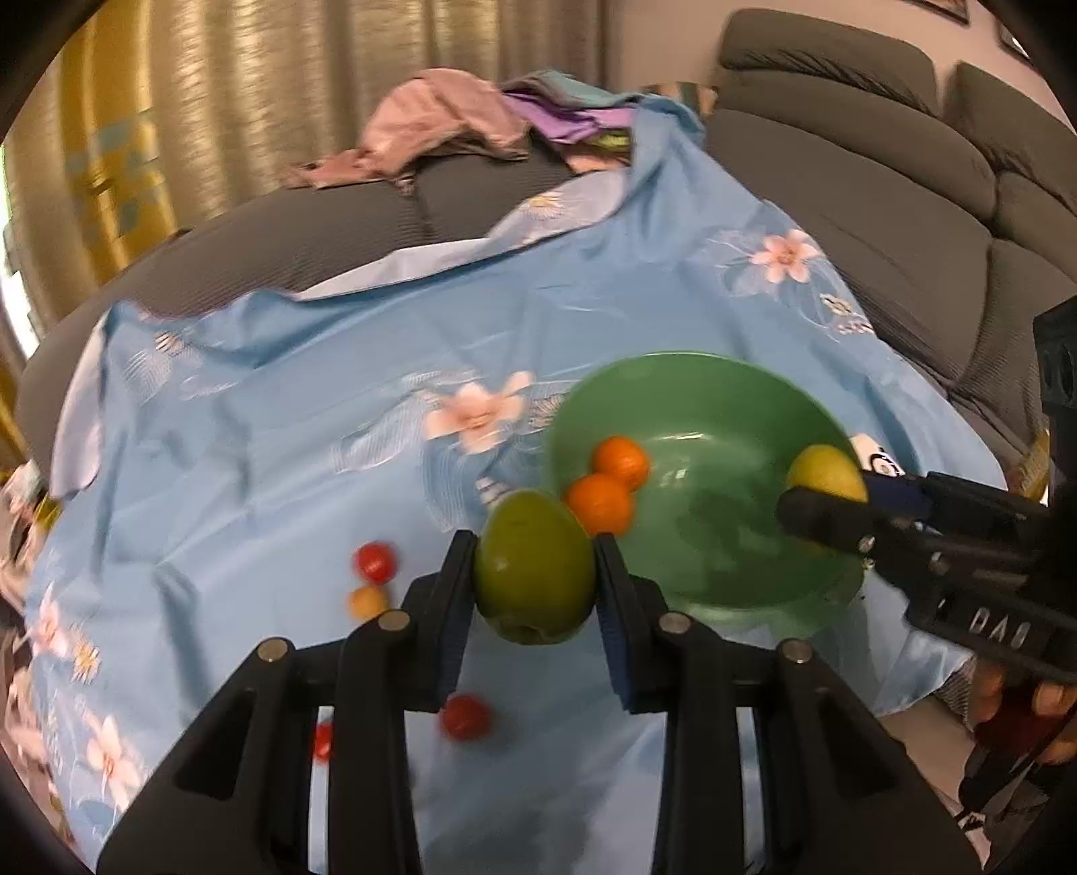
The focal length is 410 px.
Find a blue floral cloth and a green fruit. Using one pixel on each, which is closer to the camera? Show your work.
Blue floral cloth: at (233, 447), depth ≈ 31.8 cm
Green fruit: at (532, 557), depth ≈ 9.5 cm
Compare the depths: 9.5 < 31.8
Closer to the camera: green fruit
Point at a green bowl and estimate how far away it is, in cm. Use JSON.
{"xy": [719, 427], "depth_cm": 31.0}
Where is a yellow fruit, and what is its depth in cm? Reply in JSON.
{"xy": [824, 469], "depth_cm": 12.5}
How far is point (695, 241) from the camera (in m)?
0.59
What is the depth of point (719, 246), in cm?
57.6
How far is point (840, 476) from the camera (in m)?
0.12
